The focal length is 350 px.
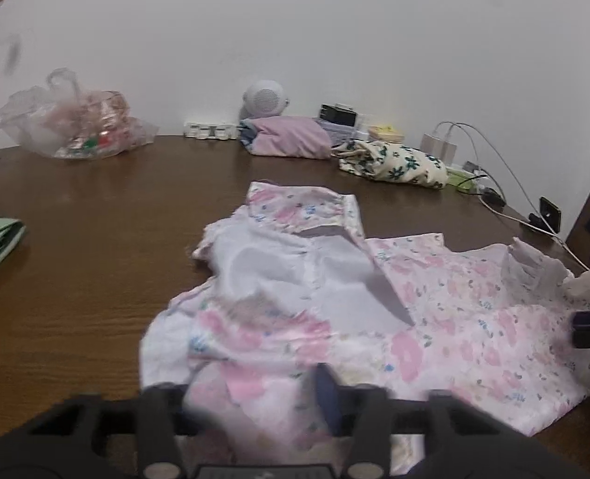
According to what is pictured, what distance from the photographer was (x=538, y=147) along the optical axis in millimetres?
918

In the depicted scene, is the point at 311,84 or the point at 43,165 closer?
the point at 43,165

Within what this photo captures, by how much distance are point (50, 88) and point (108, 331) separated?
44.1 centimetres

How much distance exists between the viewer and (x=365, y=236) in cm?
37.2

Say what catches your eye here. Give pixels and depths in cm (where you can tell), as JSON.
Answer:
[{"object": "pink floral garment", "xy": [442, 325]}, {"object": "brown table", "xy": [79, 278], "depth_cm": 22.1}]

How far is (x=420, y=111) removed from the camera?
0.781 meters

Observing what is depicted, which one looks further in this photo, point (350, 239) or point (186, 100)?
point (186, 100)

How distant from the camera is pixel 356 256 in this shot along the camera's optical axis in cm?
24.5

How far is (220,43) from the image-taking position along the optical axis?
60.6 cm

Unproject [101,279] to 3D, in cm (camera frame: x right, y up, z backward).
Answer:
(-14.2, -2.6, -22.7)

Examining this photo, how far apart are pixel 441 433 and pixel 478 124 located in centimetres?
97.7

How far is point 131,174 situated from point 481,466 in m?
0.472

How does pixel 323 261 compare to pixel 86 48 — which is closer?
pixel 323 261

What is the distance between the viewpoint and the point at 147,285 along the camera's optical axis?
0.757 ft

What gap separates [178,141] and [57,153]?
22.9cm

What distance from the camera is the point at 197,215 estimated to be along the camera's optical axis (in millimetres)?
343

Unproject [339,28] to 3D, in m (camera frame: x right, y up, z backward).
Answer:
(0.104, 0.461, -0.645)

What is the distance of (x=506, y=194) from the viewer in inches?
38.19
